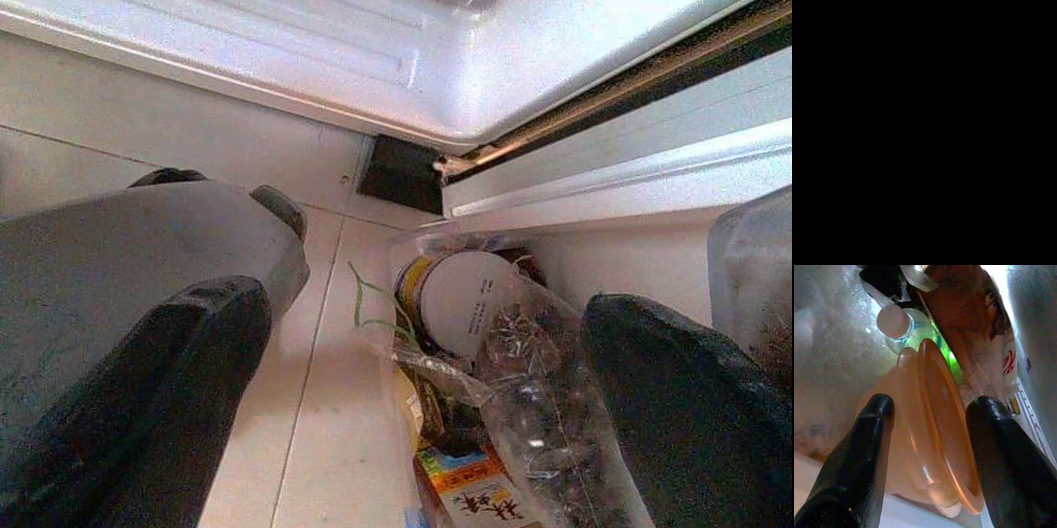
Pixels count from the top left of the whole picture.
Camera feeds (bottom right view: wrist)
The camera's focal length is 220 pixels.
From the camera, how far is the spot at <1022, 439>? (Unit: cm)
6.9 centimeters
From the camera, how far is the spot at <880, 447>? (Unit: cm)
6.9 centimeters
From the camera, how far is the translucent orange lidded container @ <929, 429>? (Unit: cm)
12.2 centimeters
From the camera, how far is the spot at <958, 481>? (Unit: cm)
13.4 centimeters
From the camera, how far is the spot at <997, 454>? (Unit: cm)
6.9 centimeters
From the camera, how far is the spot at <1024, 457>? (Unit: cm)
6.4 centimeters
